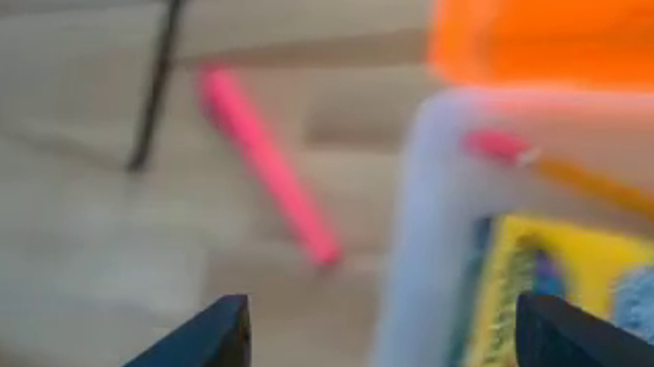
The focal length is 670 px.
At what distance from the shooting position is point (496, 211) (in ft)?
0.937

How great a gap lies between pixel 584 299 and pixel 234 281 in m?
0.176

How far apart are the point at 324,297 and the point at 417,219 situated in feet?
0.188

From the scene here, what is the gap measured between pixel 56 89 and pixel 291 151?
19.4 cm

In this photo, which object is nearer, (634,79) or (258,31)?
(634,79)

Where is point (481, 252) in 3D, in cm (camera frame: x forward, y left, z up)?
(28.5, -6.6, -3.0)

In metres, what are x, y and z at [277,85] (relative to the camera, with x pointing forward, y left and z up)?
(0.357, 0.026, 0.051)

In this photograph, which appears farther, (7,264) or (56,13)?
(56,13)

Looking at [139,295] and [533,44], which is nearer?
[533,44]

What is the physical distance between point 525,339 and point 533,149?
195 mm

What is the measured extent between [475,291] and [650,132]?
9.4 cm

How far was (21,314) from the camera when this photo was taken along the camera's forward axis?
408 mm

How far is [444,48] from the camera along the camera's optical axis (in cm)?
28.9

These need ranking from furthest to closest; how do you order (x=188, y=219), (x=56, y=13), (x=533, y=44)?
(x=56, y=13), (x=188, y=219), (x=533, y=44)

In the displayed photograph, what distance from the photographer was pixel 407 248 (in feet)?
0.987

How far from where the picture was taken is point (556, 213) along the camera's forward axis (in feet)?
0.898

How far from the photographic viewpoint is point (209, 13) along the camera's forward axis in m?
0.394

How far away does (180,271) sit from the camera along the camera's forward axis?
357 mm

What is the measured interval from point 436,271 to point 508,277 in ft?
0.171

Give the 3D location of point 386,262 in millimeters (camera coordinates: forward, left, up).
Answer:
(304, -27, -36)

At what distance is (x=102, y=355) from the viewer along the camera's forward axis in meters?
0.369

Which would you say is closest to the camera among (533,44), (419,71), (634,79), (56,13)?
(634,79)

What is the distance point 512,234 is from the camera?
0.249m
